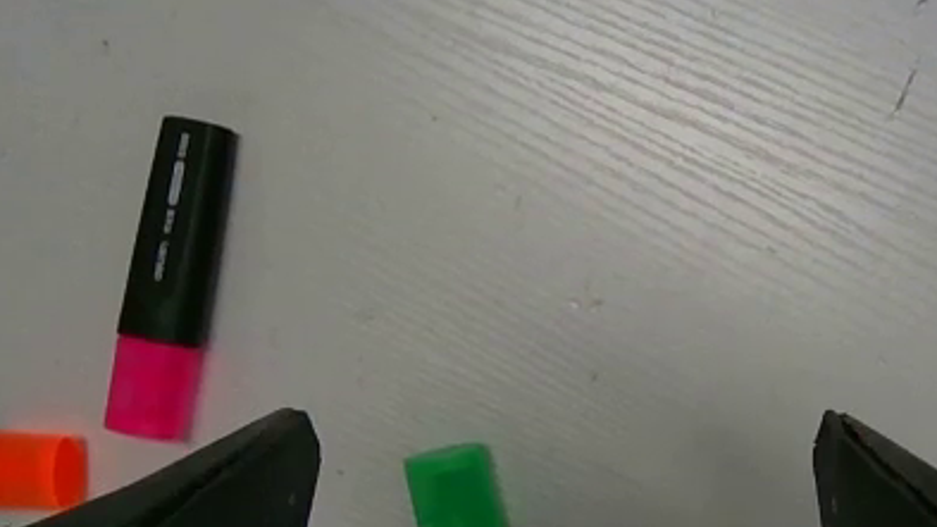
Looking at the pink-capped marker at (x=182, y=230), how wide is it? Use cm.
About 2.7 centimetres.

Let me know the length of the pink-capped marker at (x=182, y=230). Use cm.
About 10.4 centimetres.

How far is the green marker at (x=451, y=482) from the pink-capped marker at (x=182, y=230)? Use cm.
About 11.9 centimetres.

